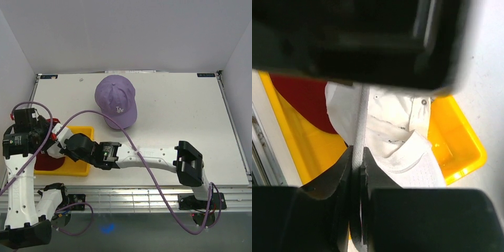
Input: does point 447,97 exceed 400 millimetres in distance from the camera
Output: No
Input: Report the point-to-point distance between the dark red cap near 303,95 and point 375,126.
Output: 124 millimetres
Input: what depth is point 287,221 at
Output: 30 millimetres
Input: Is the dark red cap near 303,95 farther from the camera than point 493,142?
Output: No
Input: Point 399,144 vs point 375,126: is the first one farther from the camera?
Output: No
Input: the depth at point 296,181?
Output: 317 millimetres
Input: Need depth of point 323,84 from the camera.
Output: 332 millimetres
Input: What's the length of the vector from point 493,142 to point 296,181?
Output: 344 millimetres
